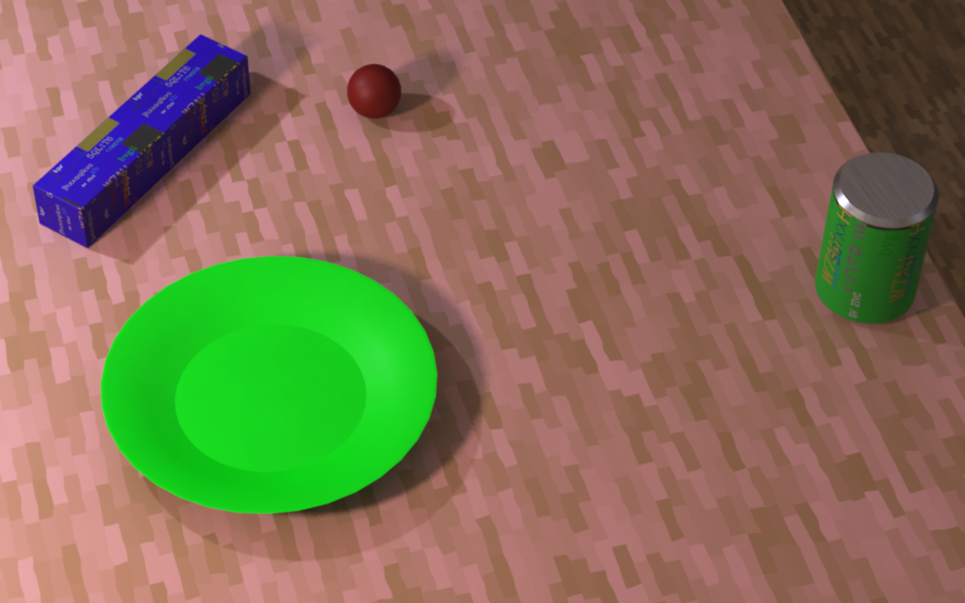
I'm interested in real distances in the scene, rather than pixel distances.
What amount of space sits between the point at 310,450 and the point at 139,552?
0.139 meters

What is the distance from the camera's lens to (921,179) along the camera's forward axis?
1.598m

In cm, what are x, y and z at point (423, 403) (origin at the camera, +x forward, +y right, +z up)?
(156.8, -4.1, -7.1)

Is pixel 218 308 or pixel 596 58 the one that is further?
pixel 596 58

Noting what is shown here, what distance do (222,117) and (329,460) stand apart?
354mm

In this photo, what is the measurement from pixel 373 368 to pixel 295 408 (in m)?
0.064

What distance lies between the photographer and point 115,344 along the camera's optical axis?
62.87 inches

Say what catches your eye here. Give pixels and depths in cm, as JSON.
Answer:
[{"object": "ball", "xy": [374, 91], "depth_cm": 175.7}, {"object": "box", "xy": [142, 141], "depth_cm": 170.7}]

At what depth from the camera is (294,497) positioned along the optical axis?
1517 mm

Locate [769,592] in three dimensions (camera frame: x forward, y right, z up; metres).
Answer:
(1.494, 0.189, -0.192)

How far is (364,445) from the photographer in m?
1.559

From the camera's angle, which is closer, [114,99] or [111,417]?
[111,417]

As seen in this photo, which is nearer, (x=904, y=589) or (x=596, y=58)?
(x=904, y=589)

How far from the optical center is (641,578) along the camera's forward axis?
1500 mm

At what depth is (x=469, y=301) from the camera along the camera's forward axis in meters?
1.661

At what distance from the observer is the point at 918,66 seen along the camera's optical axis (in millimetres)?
3133

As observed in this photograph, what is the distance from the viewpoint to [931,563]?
151.2 cm

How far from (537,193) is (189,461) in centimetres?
36.2
